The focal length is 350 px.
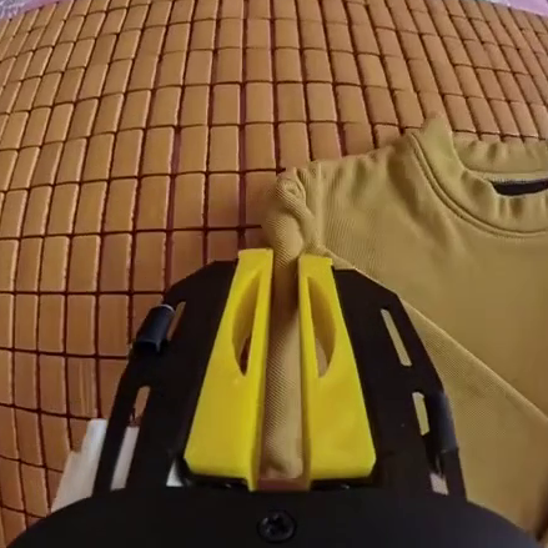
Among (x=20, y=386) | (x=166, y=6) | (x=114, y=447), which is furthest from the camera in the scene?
(x=166, y=6)

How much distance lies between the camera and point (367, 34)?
239mm

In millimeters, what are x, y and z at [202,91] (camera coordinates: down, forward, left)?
(-125, 221, 51)

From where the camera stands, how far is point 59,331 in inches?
7.43

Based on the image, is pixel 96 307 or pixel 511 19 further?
pixel 511 19

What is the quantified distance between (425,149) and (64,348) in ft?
0.823

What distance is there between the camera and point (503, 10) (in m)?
0.258

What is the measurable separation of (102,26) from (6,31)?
132mm

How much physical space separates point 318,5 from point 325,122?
13.4 cm

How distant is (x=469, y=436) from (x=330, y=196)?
0.565 feet

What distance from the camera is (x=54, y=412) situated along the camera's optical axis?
180 mm

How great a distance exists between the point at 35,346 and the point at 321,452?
19.8cm

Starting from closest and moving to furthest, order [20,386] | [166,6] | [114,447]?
[114,447] < [20,386] < [166,6]

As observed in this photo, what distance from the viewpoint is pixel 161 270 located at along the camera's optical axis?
0.640 feet

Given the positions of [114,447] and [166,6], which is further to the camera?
[166,6]

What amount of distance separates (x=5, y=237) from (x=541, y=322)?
0.368 meters

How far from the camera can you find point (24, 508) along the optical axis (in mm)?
166

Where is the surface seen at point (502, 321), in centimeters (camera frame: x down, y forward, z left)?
(3.2, 19.6, -14.6)

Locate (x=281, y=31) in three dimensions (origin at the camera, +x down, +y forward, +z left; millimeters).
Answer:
(-189, 236, -4)

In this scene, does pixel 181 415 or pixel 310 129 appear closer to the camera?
pixel 181 415

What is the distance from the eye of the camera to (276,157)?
0.694ft

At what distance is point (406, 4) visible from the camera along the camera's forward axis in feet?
0.829

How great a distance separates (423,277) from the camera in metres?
0.202
